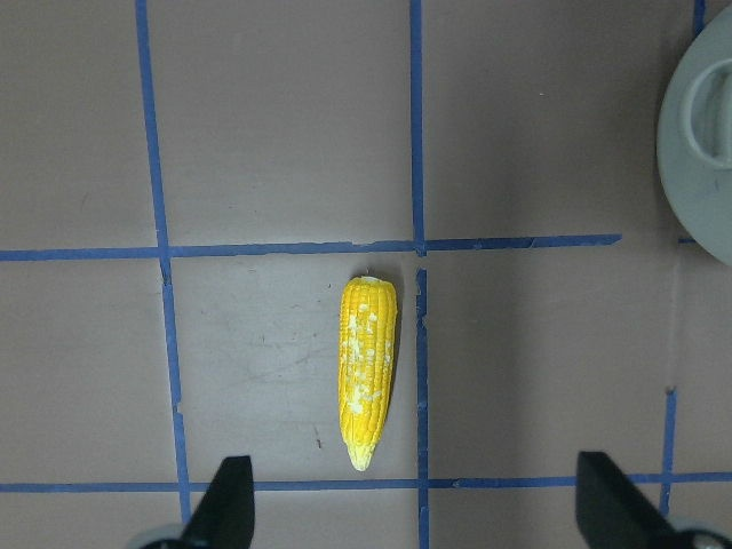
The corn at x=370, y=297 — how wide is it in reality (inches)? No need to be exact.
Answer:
Best guess: 2 inches.
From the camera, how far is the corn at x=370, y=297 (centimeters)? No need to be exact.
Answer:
The depth is 45 centimeters.
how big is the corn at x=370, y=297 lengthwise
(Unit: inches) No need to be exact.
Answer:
I'd say 7 inches.
